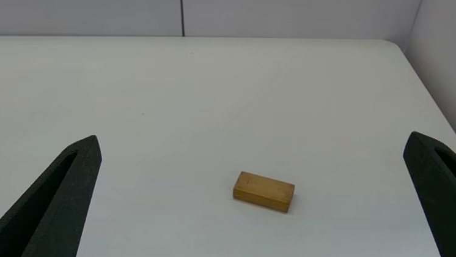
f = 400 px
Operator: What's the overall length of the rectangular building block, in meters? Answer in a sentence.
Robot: The physical length of the rectangular building block comes to roughly 0.056 m.
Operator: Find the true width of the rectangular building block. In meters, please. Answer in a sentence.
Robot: The rectangular building block measures 0.028 m across.
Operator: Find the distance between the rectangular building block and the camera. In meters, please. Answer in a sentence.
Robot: The depth of the rectangular building block is 0.371 m.
